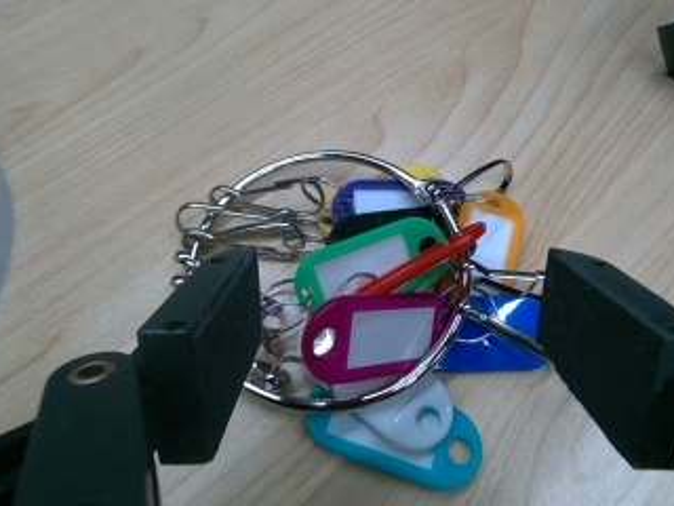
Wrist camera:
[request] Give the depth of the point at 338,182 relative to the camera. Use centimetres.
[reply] 16.4
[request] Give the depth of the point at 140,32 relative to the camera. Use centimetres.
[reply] 20.4
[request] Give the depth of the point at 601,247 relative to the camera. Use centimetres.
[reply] 15.1
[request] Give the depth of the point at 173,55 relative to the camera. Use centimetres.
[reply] 19.7
